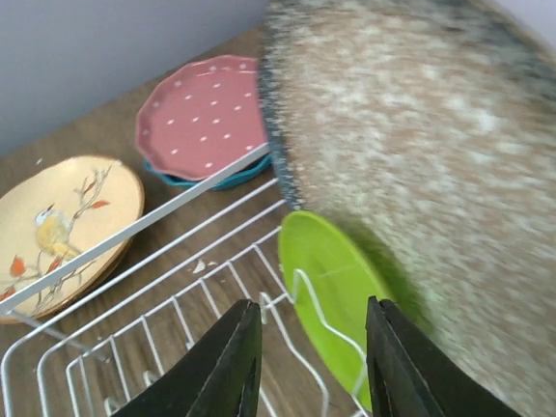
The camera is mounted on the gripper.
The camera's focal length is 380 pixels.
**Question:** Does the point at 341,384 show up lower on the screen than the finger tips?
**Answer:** yes

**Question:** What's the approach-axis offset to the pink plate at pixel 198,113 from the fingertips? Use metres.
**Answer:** roughly 0.40 metres

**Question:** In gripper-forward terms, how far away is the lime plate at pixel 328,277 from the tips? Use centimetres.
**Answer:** roughly 15 centimetres

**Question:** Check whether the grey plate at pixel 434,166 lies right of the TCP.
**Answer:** yes

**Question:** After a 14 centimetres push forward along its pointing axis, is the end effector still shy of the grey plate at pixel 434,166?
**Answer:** no

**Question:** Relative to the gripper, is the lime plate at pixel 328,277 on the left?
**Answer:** no

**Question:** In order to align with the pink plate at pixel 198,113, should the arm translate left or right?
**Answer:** left

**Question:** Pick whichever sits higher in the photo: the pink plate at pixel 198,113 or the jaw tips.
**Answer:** the pink plate at pixel 198,113

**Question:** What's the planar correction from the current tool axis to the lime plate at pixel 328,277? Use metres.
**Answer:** 0.01 metres right / 0.10 metres down

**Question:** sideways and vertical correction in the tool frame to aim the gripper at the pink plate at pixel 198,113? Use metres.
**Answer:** 0.15 metres left / 0.05 metres down

